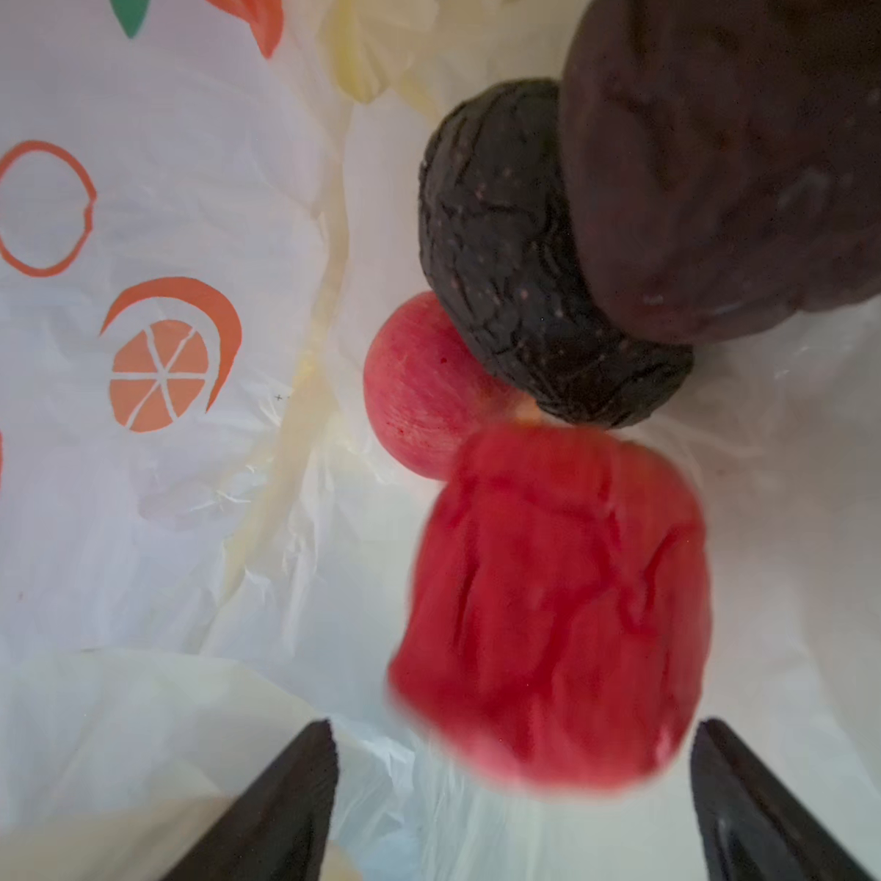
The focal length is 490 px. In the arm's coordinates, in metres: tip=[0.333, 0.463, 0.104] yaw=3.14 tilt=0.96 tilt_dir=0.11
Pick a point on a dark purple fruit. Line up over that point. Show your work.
Dark purple fruit: pixel (500, 264)
Going straight down, the gripper lands at: (755, 561)
Error right in the image ~ -0.042 m
Error up in the image ~ 0.072 m
Image right, in the arm's axes = (cos(yaw), sin(yaw)) = (cos(3.14), sin(3.14)) = (-1.000, 0.002)
Image up, in the arm's axes = (-sin(yaw), cos(yaw)) = (-0.002, -1.000)
Move = error right * image right + error up * image up = -0.042 * (-1.000, 0.002) + 0.072 * (-0.002, -1.000) = (0.042, -0.072) m
Goal = tip + move = (0.333, 0.463) + (0.042, -0.072) = (0.375, 0.391) m
Distance to move = sqrt(0.042**2 + (-0.072)**2) = 0.083 m
Lined up before the move (within 0.02 m)? 0.083 >= 0.02, so no
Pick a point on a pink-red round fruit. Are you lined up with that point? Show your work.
Pink-red round fruit: pixel (432, 393)
Going straight down, the gripper lands at: (755, 561)
Error right in the image ~ -0.080 m
Error up in the image ~ 0.032 m
Image right, in the arm's axes = (cos(yaw), sin(yaw)) = (cos(3.14), sin(3.14)) = (-1.000, 0.002)
Image up, in the arm's axes = (-sin(yaw), cos(yaw)) = (-0.002, -1.000)
Move = error right * image right + error up * image up = -0.080 * (-1.000, 0.002) + 0.032 * (-0.002, -1.000) = (0.080, -0.032) m
Goal = tip + move = (0.333, 0.463) + (0.080, -0.032) = (0.413, 0.431) m
Distance to move = sqrt(0.080**2 + (-0.032)**2) = 0.086 m
Lined up (within 0.02 m)? 0.086 >= 0.02, so no
